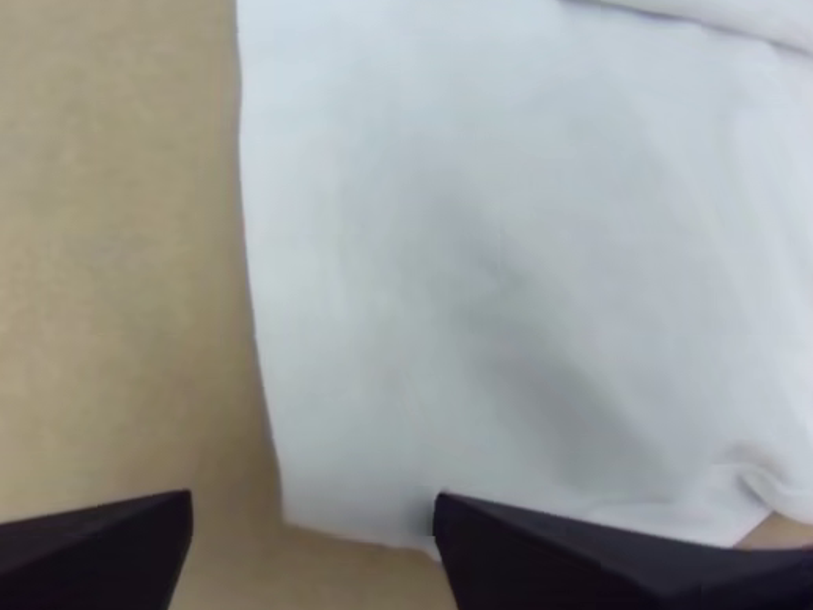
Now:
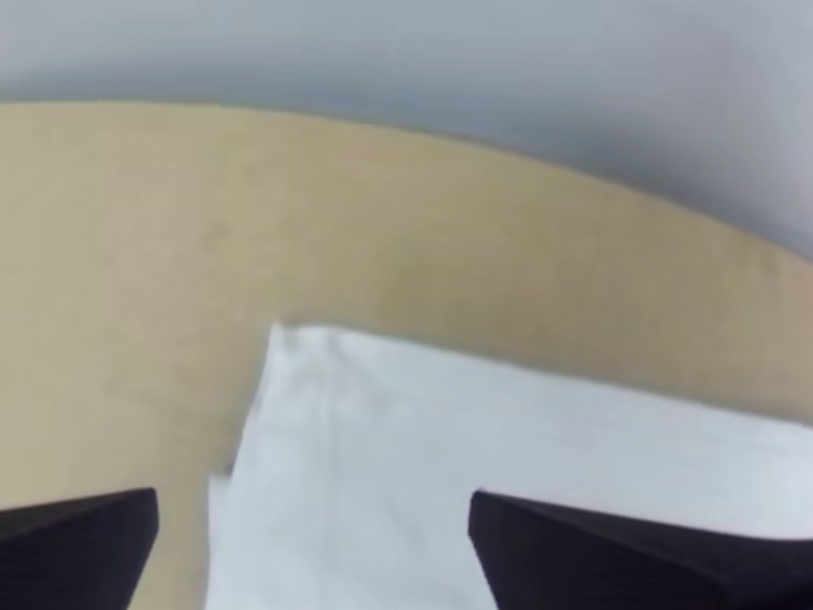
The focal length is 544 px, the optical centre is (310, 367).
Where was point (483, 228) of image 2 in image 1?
out of view
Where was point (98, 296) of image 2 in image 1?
out of view
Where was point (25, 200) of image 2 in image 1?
out of view
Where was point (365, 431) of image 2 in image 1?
out of view
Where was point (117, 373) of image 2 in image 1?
out of view
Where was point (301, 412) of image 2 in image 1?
out of view
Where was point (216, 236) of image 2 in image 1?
out of view
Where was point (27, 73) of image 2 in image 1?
out of view
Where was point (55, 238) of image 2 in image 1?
out of view
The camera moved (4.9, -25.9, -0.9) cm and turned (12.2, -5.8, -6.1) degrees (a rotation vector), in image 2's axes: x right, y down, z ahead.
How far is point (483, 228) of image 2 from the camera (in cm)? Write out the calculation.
Match in image 1: out of view, so can't triangulate
Estimated depth ~ 22.4 cm
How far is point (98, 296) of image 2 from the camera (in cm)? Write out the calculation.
Match in image 1: out of view, so can't triangulate
Estimated depth ~ 21.6 cm
